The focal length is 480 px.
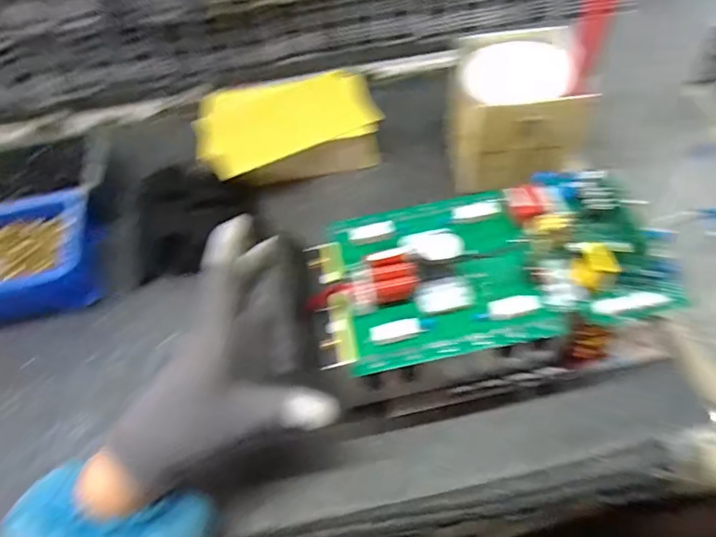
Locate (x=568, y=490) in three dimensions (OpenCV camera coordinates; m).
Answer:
(0.153, 0.161, 0.343)

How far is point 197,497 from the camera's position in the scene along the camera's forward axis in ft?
1.010

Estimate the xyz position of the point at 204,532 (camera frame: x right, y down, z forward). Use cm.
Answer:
(-9.4, 16.3, 30.2)

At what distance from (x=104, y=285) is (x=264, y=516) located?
0.258 metres

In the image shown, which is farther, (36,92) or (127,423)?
(36,92)

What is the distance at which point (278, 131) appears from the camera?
0.517 meters

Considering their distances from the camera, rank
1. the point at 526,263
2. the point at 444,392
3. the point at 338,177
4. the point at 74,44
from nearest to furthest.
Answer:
the point at 526,263 < the point at 444,392 < the point at 338,177 < the point at 74,44

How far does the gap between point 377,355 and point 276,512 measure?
0.143 meters

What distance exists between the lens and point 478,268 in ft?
1.073

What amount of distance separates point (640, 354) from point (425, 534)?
0.219 metres

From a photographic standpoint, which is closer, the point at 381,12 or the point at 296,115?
the point at 296,115

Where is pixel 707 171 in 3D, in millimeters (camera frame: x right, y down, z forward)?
(369, -102, 494)

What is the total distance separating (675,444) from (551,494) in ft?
0.318

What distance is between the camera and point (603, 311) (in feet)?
1.003

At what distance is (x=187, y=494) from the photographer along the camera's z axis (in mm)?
305

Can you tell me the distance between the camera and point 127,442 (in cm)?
28.5

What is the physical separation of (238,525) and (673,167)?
1.776 feet

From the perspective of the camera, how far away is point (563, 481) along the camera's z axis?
13.47 inches

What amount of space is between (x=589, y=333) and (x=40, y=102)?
69.7cm

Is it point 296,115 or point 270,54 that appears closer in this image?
point 296,115

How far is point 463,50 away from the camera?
467mm

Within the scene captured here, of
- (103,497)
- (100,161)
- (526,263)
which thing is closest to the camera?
(103,497)

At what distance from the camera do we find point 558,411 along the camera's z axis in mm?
365
